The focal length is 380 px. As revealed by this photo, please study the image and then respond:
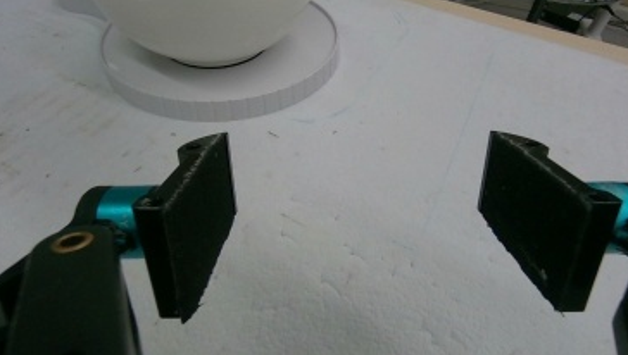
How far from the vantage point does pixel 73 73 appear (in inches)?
10.13

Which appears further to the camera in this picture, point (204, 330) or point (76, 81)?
point (76, 81)

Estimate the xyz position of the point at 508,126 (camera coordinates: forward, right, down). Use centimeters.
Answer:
(23.3, 12.4, -3.2)

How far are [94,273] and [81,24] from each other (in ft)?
1.020

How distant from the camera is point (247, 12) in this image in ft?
0.656

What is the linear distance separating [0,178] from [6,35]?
0.515 feet

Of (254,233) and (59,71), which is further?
(59,71)

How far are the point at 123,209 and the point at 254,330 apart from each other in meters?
0.086

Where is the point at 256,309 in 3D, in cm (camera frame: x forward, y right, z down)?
(15.4, -2.3, 5.4)

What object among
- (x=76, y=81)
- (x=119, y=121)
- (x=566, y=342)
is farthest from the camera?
(x=76, y=81)

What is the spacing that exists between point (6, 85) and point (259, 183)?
188mm

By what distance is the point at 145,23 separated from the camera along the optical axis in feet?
0.651

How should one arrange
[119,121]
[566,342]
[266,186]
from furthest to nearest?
[119,121]
[266,186]
[566,342]

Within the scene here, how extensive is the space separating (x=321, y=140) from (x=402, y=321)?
0.111 m

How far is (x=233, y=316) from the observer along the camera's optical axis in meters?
0.152

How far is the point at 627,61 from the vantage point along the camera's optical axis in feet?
1.077

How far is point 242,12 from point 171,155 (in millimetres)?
86

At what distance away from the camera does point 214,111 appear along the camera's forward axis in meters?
0.225

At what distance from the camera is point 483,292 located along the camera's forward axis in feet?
0.525

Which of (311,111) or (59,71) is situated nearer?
(311,111)

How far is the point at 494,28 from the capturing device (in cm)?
31.7

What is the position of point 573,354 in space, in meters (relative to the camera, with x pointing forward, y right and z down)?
(0.144, 0.103, 0.070)

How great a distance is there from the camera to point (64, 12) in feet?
1.027
